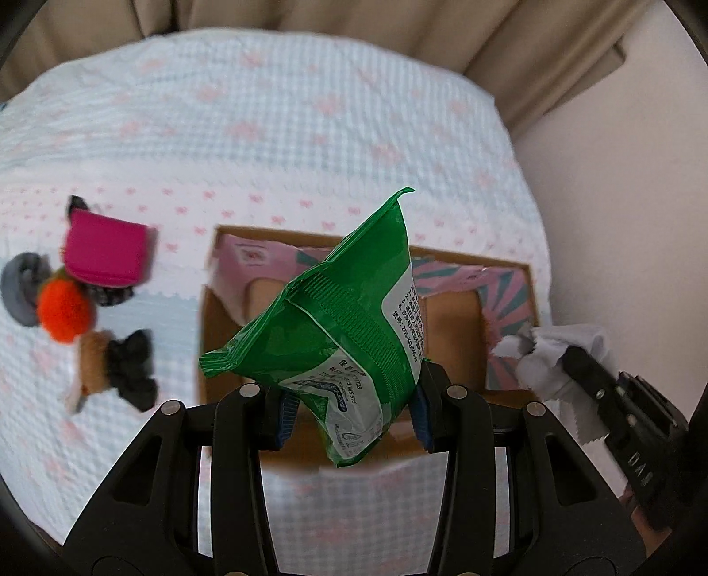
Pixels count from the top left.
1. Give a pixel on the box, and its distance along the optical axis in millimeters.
column 447, row 324, 320 millimetres
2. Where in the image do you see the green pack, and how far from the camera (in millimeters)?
column 341, row 328, 73 millimetres
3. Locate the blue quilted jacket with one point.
I can't tell, because I don't see any blue quilted jacket.
